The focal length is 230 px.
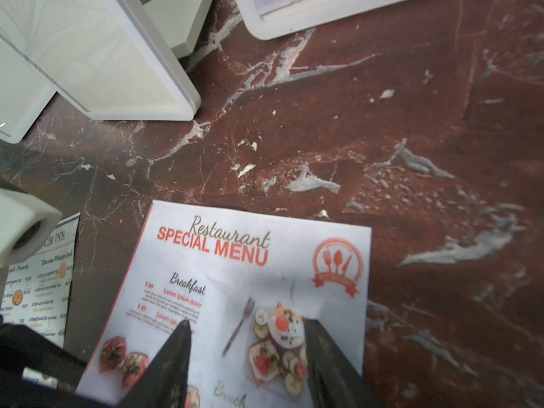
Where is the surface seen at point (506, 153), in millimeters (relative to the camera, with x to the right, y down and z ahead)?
(83, -17, 92)

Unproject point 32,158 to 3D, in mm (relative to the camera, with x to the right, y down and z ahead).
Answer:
(-341, -60, 288)

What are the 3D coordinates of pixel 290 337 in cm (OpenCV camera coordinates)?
(0.8, 5.6, 10.6)

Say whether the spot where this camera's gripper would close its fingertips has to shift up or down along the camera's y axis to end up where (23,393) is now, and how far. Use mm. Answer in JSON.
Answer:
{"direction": "down", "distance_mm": 31}

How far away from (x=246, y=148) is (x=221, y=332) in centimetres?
9.8

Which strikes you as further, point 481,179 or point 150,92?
point 150,92

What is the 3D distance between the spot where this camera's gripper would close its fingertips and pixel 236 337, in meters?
0.025

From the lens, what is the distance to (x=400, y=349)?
91 millimetres

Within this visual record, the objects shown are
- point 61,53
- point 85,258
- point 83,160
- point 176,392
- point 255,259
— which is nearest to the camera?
point 176,392

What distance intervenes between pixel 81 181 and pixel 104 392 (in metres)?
0.182

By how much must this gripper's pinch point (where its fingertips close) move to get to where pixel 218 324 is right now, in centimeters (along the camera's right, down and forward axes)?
(-1.9, 1.0, 2.5)

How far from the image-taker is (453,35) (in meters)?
0.108

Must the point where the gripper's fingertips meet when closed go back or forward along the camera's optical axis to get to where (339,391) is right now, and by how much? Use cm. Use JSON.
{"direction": "back", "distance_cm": 2.9}

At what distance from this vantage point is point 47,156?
265 millimetres

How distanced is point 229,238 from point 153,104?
119 millimetres

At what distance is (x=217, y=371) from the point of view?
0.115 metres

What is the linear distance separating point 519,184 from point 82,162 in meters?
0.319

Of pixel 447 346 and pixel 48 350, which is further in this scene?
pixel 48 350

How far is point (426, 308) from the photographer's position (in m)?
0.090

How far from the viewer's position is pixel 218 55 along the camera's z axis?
170 millimetres

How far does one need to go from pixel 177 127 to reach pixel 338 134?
0.121 metres

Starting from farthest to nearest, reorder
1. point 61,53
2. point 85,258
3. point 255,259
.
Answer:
1. point 85,258
2. point 61,53
3. point 255,259

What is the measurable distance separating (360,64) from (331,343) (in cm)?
12.1

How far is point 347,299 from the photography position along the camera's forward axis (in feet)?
0.330

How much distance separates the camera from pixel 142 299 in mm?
145

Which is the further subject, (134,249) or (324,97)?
(134,249)

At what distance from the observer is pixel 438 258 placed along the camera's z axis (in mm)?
93
